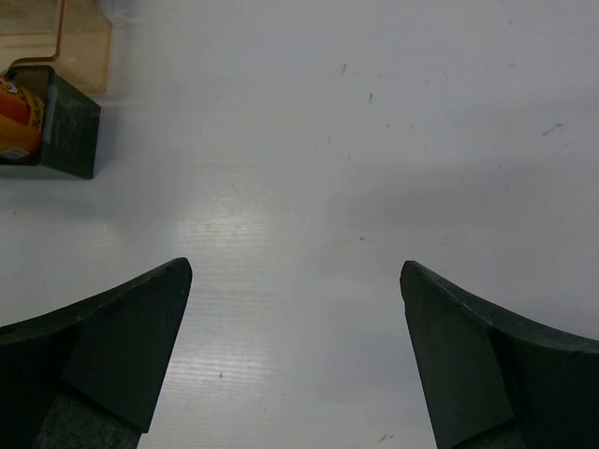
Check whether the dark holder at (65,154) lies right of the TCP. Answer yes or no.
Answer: no
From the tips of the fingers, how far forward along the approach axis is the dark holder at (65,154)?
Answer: 6.0 in
